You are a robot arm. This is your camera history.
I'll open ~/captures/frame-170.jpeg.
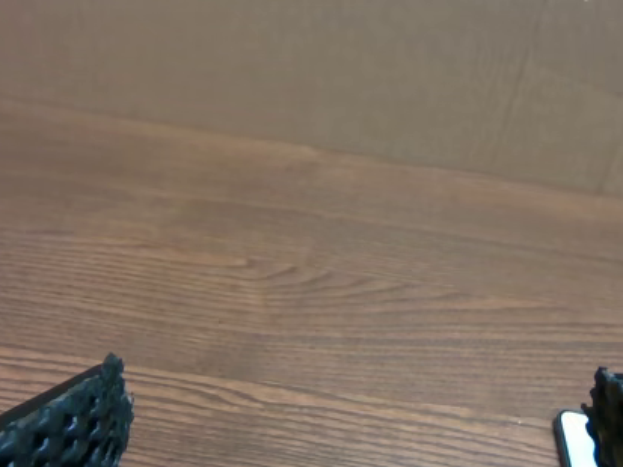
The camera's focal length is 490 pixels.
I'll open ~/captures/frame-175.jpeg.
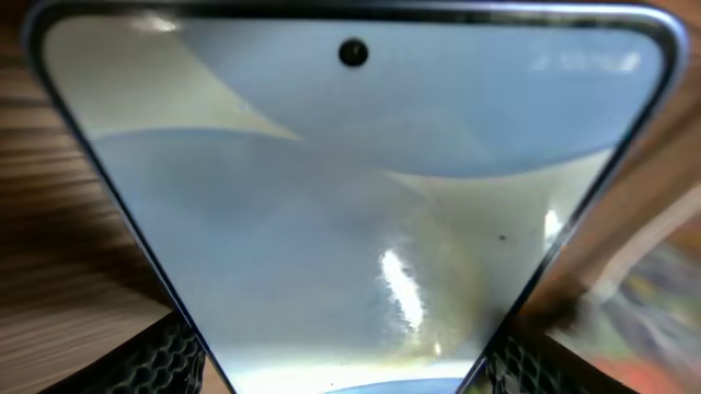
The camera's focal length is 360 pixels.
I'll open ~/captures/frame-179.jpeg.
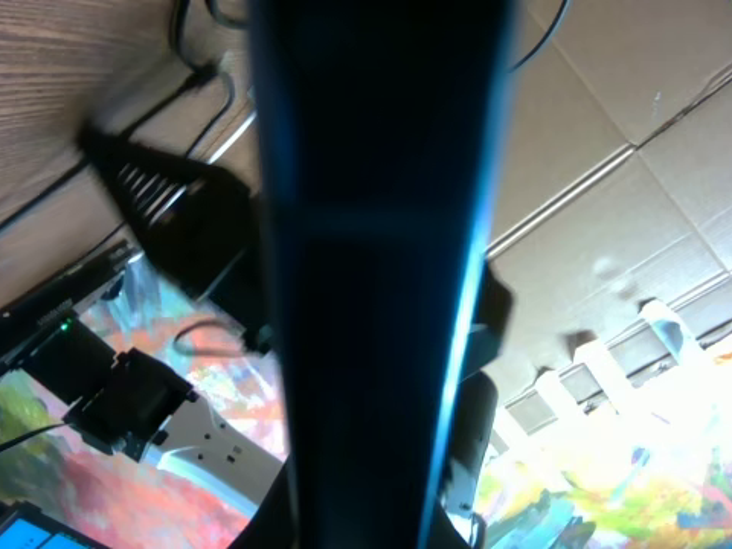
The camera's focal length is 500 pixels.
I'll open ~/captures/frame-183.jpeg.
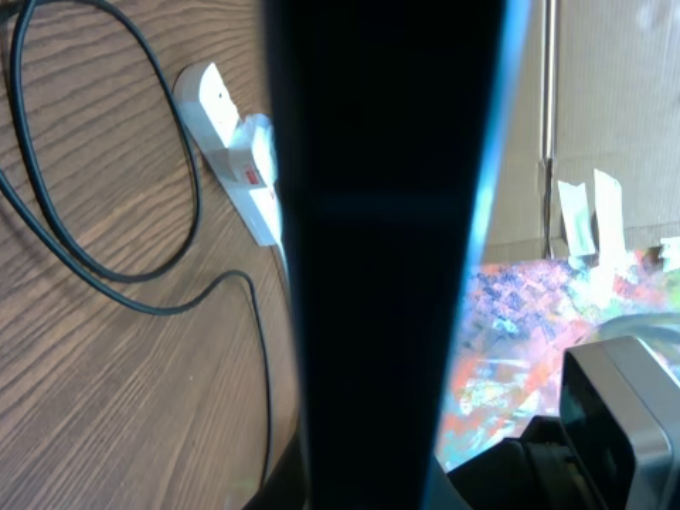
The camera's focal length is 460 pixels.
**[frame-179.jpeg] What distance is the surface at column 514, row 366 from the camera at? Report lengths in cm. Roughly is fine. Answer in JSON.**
{"estimate_cm": 106}

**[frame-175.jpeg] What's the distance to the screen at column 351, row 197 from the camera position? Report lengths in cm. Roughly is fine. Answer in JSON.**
{"estimate_cm": 6}

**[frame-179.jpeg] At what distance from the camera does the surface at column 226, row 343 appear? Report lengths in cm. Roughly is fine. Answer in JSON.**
{"estimate_cm": 114}

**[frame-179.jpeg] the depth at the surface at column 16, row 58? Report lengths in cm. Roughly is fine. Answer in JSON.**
{"estimate_cm": 17}

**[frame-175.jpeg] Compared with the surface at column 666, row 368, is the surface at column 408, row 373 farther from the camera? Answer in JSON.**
{"estimate": false}

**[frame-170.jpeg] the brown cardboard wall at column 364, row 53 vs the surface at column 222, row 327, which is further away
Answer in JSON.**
{"estimate": "brown cardboard wall at column 364, row 53"}

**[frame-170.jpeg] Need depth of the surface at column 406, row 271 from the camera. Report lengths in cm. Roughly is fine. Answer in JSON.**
{"estimate_cm": 42}

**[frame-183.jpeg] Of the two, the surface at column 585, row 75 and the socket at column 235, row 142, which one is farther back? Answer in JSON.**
{"estimate": "surface at column 585, row 75"}

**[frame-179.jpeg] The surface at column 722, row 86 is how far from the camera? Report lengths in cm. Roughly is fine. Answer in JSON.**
{"estimate_cm": 78}

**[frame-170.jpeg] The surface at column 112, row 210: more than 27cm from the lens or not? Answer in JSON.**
{"estimate": true}

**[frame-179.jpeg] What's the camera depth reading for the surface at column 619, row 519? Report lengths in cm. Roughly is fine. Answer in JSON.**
{"estimate_cm": 120}

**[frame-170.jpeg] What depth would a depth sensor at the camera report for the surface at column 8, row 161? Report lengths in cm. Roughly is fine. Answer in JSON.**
{"estimate_cm": 51}

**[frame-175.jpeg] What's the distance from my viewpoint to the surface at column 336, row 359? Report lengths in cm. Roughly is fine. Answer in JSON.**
{"estimate_cm": 9}

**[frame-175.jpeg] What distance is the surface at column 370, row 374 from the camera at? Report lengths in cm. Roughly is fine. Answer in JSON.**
{"estimate_cm": 10}

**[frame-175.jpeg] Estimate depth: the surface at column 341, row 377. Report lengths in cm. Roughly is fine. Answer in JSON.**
{"estimate_cm": 10}

